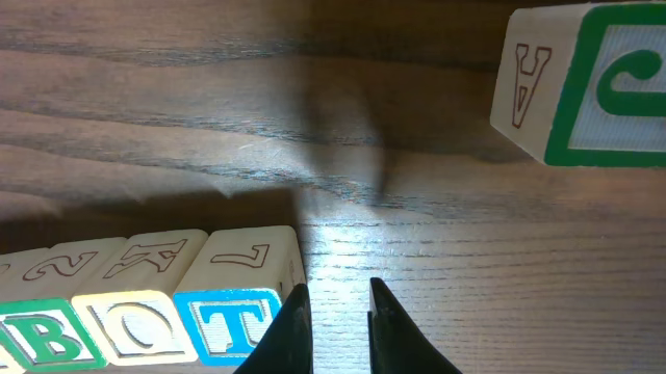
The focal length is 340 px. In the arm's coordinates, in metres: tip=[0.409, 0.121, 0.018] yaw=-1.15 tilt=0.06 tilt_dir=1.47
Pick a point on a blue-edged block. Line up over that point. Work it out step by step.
Blue-edged block: pixel (227, 316)
Going straight down, the gripper lands at: (333, 254)
Offset right in the image ≈ -0.027 m
Offset up in the image ≈ 0.000 m
Image right, in the arm's axes = (cos(yaw), sin(yaw)) = (cos(-1.15), sin(-1.15)) = (0.408, -0.913)
Image up, in the arm's axes = (-sin(yaw), cos(yaw)) = (0.913, 0.408)
Move = offset right × image right + offset up × image up = -0.027 × (0.408, -0.913) + 0.000 × (0.913, 0.408) = (-0.011, 0.025) m
Goal = tip + move = (0.409, 0.121) + (-0.011, 0.025) = (0.398, 0.146) m
Length of the move = √((-0.011)² + 0.025²) = 0.027 m
Lined up to begin with (within 0.02 m)? 0.027 ≥ 0.02, so no
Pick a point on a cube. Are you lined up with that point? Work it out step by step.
Cube: pixel (244, 274)
Going straight down, the gripper lands at: (333, 254)
Offset right in the image ≈ -0.024 m
Offset up in the image ≈ 0.011 m (measured parallel to the ground, though from here the point appears below the landing spot)
Image right, in the arm's axes = (cos(yaw), sin(yaw)) = (cos(-1.15), sin(-1.15)) = (0.408, -0.913)
Image up, in the arm's axes = (-sin(yaw), cos(yaw)) = (0.913, 0.408)
Move = offset right × image right + offset up × image up = -0.024 × (0.408, -0.913) + 0.011 × (0.913, 0.408) = (0.000, 0.026) m
Goal = tip + move = (0.409, 0.121) + (0.000, 0.026) = (0.409, 0.147) m
Length of the move = √(0.000² + 0.026²) = 0.026 m
Lined up (within 0.02 m)? 0.026 ≥ 0.02, so no
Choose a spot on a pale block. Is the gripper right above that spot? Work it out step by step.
Pale block: pixel (126, 292)
Going straight down, the gripper lands at: (333, 254)
Offset right in the image ≈ -0.055 m
Offset up in the image ≈ 0.006 m (measured parallel to the ground, though from here the point appears below the landing spot)
Image right, in the arm's axes = (cos(yaw), sin(yaw)) = (cos(-1.15), sin(-1.15)) = (0.408, -0.913)
Image up, in the arm's axes = (-sin(yaw), cos(yaw)) = (0.913, 0.408)
Move = offset right × image right + offset up × image up = -0.055 × (0.408, -0.913) + 0.006 × (0.913, 0.408) = (-0.017, 0.053) m
Goal = tip + move = (0.409, 0.121) + (-0.017, 0.053) = (0.392, 0.174) m
Length of the move = √((-0.017)² + 0.053²) = 0.056 m
Lined up (within 0.02 m)? 0.056 ≥ 0.02, so no
